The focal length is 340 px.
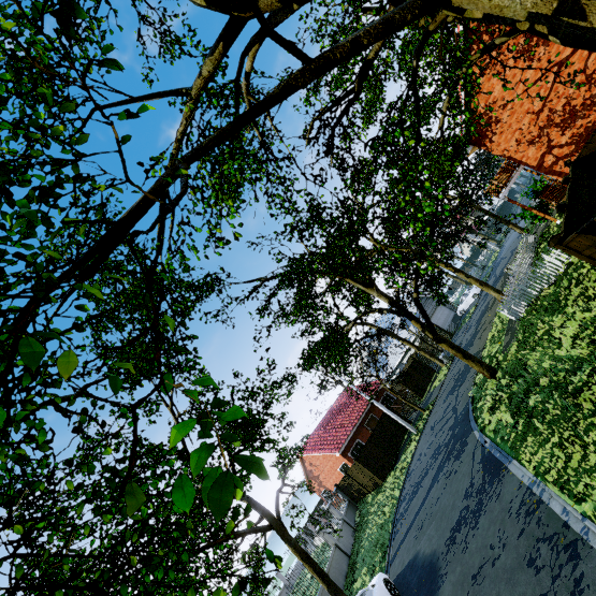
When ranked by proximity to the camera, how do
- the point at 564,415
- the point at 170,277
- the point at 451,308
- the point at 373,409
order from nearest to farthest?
1. the point at 170,277
2. the point at 564,415
3. the point at 373,409
4. the point at 451,308

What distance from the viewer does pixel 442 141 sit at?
14.7 metres

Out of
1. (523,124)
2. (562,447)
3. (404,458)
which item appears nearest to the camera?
(562,447)

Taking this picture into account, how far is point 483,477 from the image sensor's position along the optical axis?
11.1 meters

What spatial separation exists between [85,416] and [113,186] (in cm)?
320

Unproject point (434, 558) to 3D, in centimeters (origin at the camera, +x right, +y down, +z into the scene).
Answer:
(432, 822, 1099)

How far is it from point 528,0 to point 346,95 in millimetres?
3154

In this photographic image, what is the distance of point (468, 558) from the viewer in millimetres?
9112

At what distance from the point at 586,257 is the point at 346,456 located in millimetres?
29303

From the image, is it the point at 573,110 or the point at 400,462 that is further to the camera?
the point at 400,462

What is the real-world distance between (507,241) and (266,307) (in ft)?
141

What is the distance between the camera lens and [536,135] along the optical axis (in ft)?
56.4

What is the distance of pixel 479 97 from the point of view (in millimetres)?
17750

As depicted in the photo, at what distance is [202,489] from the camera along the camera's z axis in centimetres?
134

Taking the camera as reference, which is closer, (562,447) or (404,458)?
(562,447)

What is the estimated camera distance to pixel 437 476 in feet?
50.7

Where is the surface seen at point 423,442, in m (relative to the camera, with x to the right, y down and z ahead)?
(8.00, 9.16, 21.91)

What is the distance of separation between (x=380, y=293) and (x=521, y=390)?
7.08 meters

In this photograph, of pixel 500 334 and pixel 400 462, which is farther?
pixel 400 462

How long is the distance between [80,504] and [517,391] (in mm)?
12808

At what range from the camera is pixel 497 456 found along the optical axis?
1105cm

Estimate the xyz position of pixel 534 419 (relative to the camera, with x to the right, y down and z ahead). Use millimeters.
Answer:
(6852, 3498, 9930)

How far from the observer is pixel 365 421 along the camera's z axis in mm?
35061
